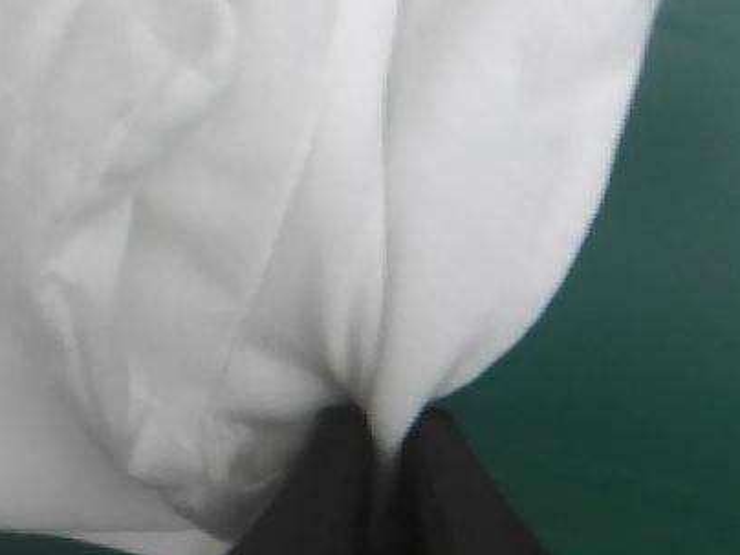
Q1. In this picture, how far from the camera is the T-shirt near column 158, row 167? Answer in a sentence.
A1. The T-shirt near column 158, row 167 sits 12.3 centimetres from the camera.

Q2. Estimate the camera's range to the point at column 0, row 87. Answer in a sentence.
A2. The z-distance from the camera to the point at column 0, row 87 is 12.1 centimetres.

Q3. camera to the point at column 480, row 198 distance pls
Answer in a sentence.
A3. Along the camera's viewing axis, the point at column 480, row 198 is 12.2 centimetres out.

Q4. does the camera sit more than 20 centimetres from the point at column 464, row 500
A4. no

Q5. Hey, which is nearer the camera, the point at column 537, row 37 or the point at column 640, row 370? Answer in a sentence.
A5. Of the point at column 537, row 37 and the point at column 640, row 370, the shallower in depth is the point at column 537, row 37.

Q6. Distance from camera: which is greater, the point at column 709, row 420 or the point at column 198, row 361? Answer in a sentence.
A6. Measured from the camera, the farther of the point at column 709, row 420 and the point at column 198, row 361 is the point at column 709, row 420.

